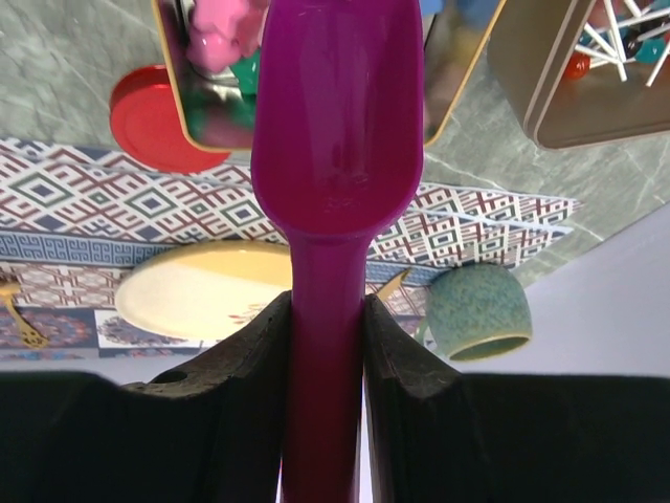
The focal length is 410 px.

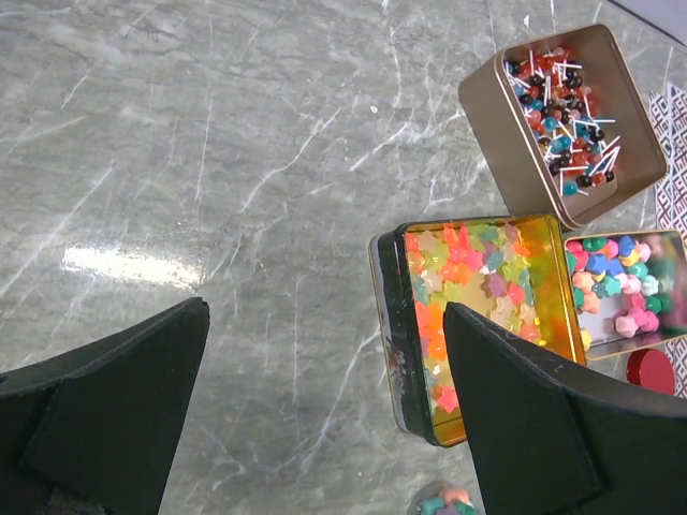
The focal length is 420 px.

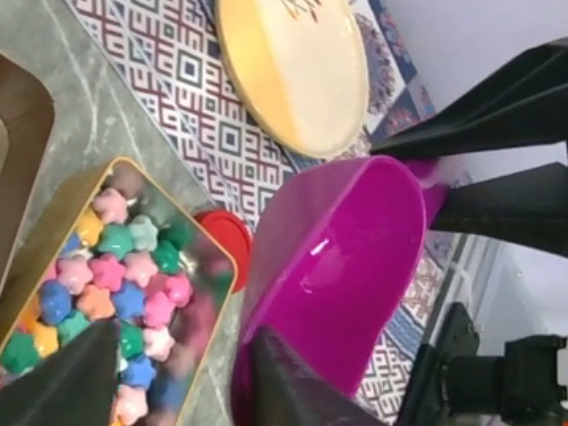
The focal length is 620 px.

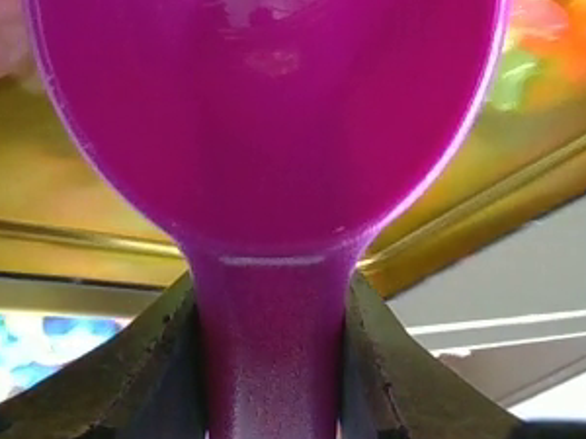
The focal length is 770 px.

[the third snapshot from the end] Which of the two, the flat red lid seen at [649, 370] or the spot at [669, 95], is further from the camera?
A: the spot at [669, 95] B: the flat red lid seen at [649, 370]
A
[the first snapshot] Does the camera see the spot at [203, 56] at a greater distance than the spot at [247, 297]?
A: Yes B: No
B
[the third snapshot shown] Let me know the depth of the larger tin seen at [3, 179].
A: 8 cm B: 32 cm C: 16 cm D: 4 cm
B
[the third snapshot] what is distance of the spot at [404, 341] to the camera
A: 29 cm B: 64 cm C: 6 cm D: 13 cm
B
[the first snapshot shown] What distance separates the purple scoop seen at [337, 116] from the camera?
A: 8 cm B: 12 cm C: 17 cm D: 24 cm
B
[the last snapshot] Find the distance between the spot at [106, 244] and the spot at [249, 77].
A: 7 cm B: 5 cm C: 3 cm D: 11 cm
D
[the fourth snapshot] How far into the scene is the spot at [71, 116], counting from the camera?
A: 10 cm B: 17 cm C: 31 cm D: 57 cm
A
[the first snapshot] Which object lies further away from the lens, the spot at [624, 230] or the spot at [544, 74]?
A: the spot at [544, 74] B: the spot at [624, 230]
B
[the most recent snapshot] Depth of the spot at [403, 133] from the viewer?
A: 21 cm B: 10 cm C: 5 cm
B
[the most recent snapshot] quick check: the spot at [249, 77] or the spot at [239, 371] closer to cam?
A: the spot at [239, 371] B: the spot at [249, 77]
B
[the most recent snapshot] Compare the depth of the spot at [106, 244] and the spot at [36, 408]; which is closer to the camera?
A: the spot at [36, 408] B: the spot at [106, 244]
A
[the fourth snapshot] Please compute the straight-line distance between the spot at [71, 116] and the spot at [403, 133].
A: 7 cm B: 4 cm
B
